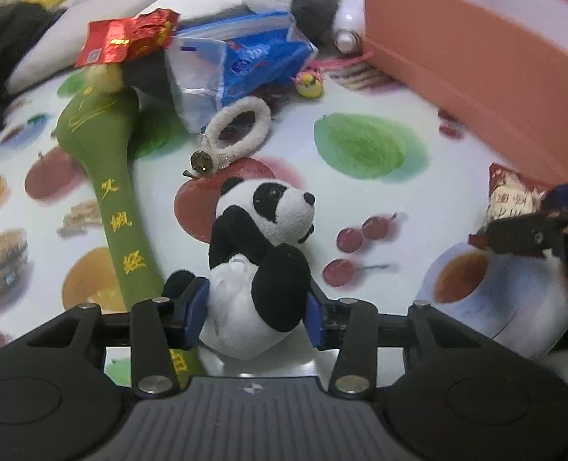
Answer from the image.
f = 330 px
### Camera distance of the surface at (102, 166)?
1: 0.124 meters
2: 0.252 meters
2

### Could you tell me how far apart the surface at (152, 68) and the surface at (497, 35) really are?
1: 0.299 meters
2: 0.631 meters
1

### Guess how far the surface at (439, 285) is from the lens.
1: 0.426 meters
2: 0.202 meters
2

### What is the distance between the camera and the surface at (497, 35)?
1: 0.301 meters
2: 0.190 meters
2

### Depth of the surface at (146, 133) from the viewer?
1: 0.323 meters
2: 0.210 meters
1

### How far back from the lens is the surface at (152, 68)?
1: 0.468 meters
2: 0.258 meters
2

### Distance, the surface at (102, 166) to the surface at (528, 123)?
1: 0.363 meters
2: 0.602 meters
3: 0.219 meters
1

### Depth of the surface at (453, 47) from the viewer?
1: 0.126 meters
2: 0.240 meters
2

